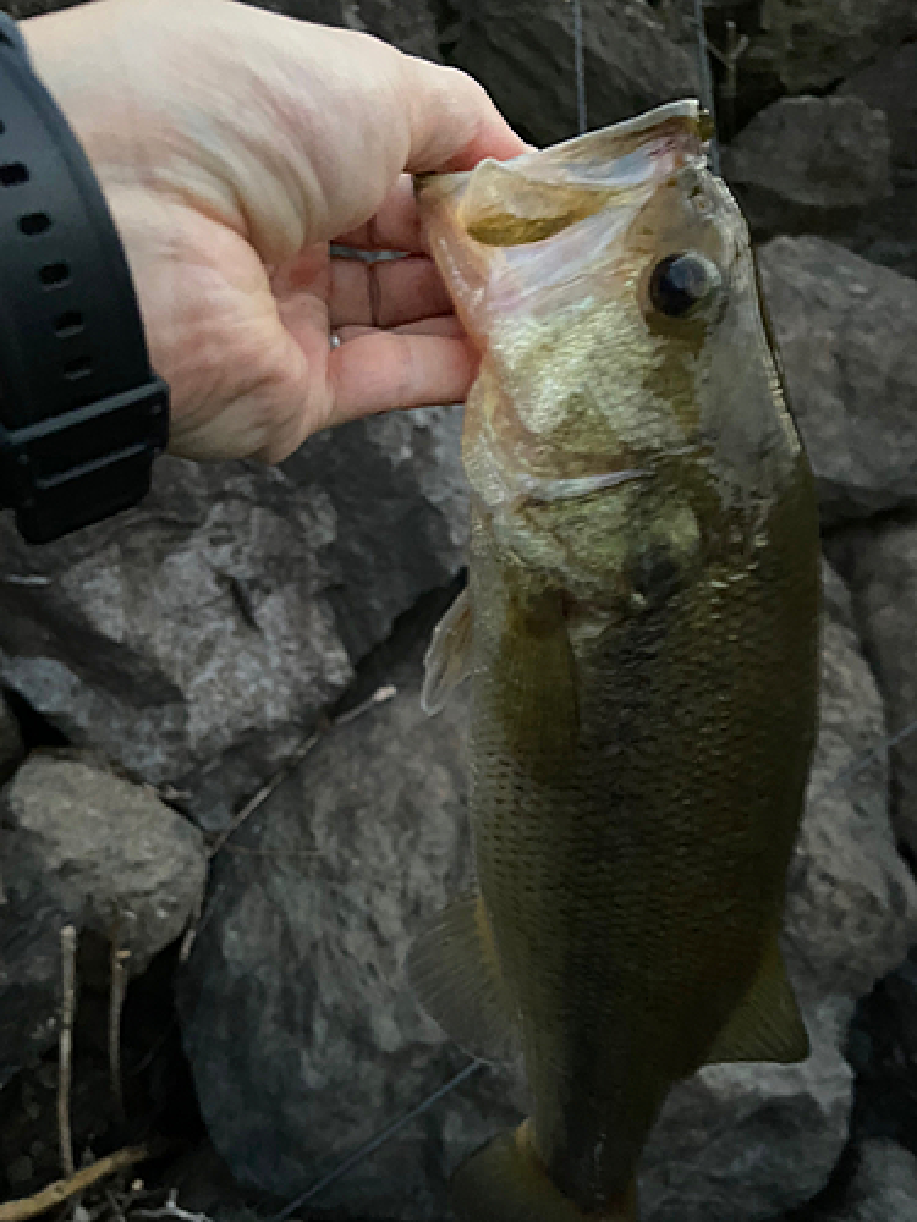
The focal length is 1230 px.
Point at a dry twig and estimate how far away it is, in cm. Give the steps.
Position in the image: (270, 790)
Edge pixels: (179, 961), (387, 685)
Size in pixels = √((387 − 179)² + (961 − 685)²) = 346 px
True size ≈ 14.0 cm
Depth = focal length × true size / size in pixels = 1230 × 14.0 / 346 = 49.8 cm
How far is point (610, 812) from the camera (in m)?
0.298
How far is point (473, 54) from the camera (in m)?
0.566
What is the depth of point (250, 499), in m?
0.470
